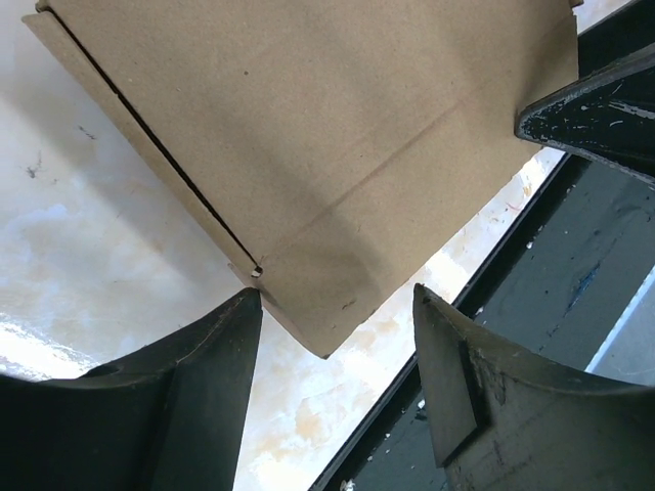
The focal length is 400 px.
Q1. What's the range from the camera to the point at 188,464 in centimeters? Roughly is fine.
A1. 8 cm.

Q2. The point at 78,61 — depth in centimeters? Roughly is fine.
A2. 10 cm.

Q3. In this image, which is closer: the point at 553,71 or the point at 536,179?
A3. The point at 553,71.

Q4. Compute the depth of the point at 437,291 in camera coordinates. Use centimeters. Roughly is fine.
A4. 23 cm.

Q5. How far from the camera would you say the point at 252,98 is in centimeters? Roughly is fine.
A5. 12 cm.

